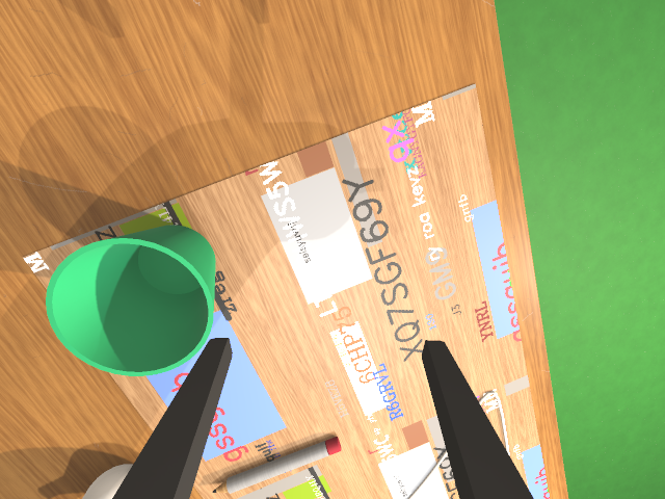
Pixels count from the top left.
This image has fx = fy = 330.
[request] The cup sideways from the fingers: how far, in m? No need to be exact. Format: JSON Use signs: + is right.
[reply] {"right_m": -0.14}
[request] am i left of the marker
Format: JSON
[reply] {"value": false}
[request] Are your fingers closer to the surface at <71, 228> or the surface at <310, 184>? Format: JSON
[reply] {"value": "surface at <310, 184>"}
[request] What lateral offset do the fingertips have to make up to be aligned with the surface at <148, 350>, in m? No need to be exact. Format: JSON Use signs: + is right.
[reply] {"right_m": -0.12}
